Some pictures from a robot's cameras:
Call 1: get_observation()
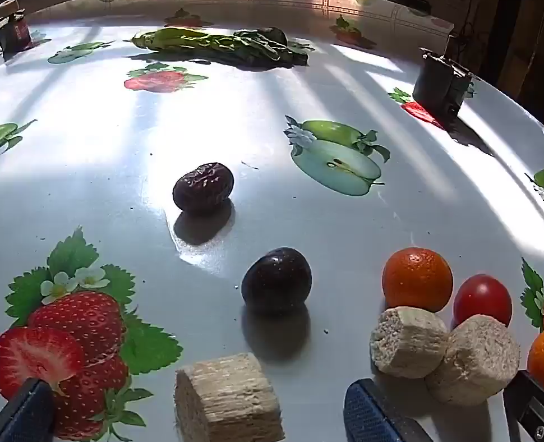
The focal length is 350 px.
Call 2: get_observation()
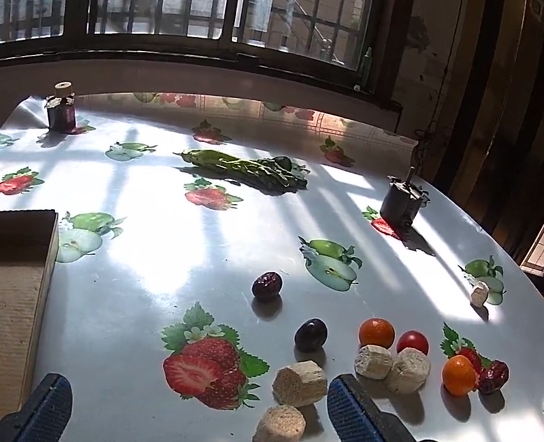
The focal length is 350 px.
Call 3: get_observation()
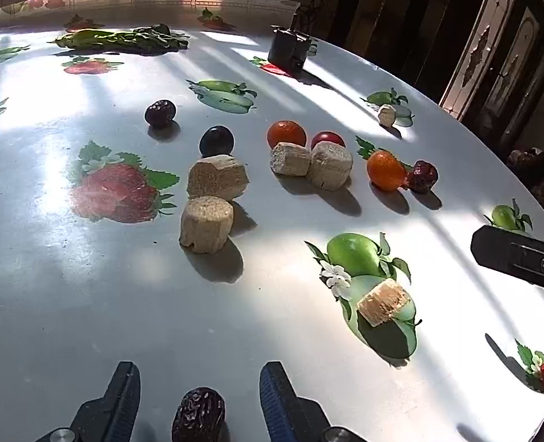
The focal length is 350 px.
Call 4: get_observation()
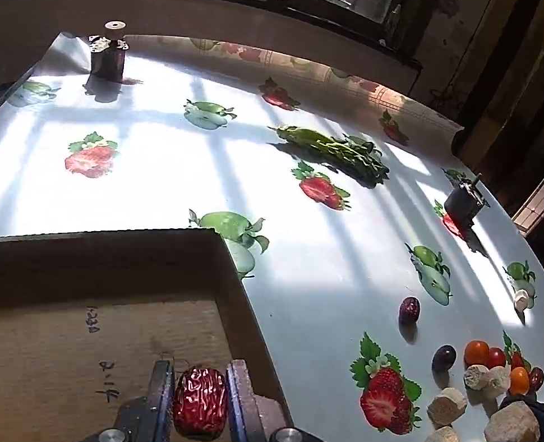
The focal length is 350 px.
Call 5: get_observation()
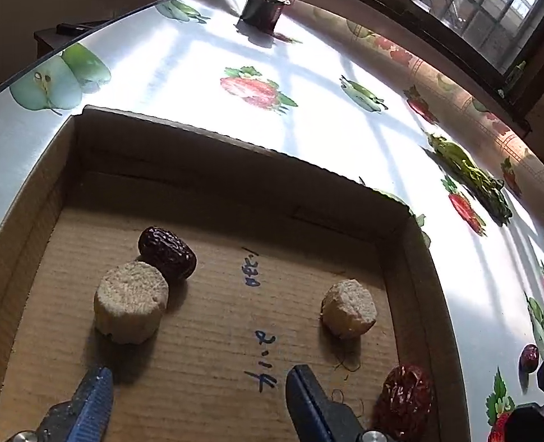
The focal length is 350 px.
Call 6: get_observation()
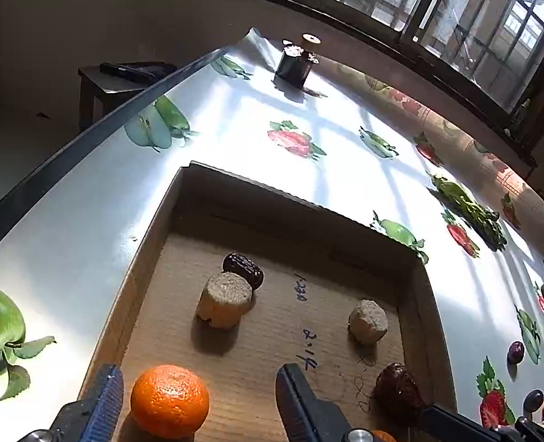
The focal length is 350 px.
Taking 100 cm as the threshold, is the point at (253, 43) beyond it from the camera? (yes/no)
no

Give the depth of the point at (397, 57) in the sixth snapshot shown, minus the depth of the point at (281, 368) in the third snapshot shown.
101.8 cm

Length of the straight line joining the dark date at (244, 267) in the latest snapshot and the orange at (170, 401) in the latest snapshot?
10.0 cm

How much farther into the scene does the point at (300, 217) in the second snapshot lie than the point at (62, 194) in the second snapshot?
8.1 cm

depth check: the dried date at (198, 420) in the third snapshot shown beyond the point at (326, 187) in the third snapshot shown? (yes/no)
no

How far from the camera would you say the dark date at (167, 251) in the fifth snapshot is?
13.8 cm

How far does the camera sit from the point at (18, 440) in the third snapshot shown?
8.4 cm

